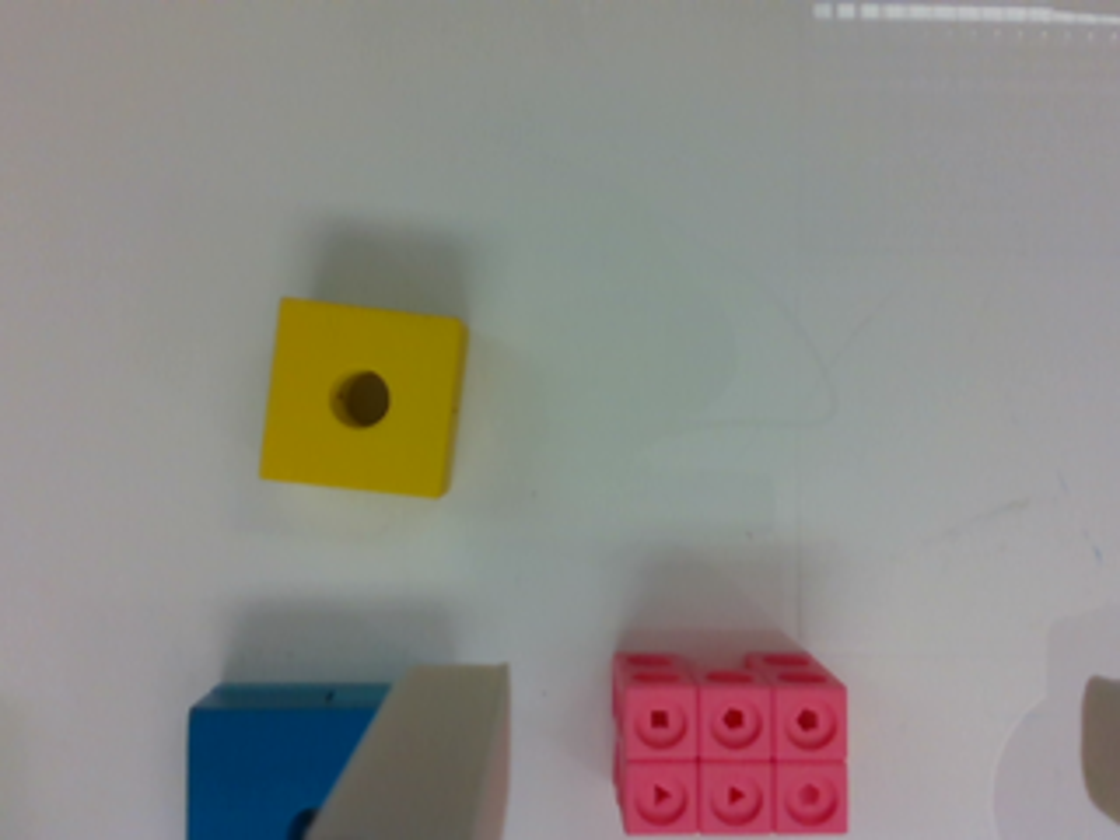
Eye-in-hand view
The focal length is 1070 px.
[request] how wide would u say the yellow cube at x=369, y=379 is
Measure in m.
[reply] About 0.049 meters, judging by the image.
